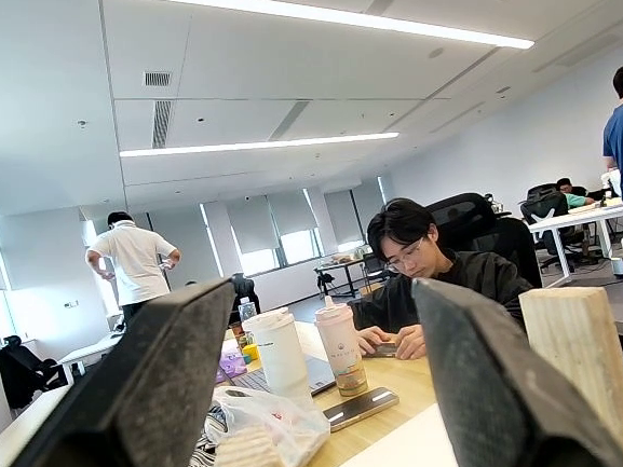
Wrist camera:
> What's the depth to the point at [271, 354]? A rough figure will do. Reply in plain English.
Roughly 63 centimetres.
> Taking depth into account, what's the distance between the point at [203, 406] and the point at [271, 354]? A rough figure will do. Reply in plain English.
Somewhere around 59 centimetres.
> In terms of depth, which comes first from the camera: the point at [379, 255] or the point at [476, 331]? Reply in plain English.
The point at [476, 331] is in front.
